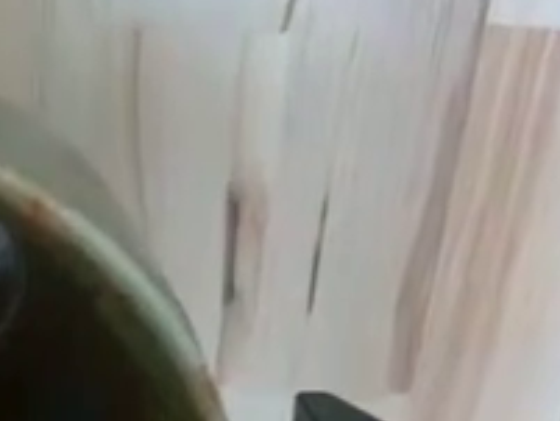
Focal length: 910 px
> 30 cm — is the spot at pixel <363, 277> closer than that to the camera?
yep
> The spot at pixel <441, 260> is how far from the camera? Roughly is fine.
23 cm
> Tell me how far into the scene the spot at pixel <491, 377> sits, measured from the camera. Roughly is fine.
25 cm
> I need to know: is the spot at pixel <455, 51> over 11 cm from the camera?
yep
